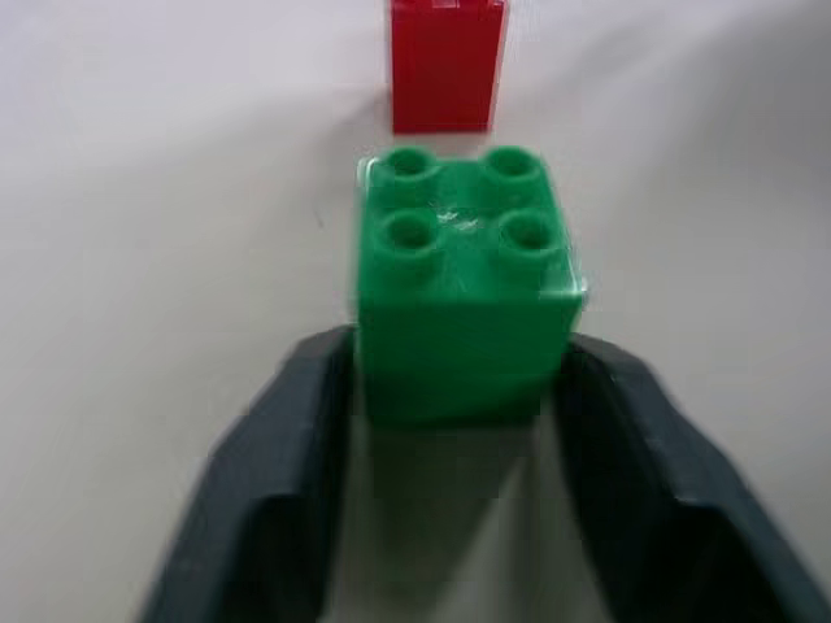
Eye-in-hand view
Prompt: Estimate the green cube's real width, not how big it looks in the image.
(A) 3.3 centimeters (B) 1.7 centimeters
Response: A

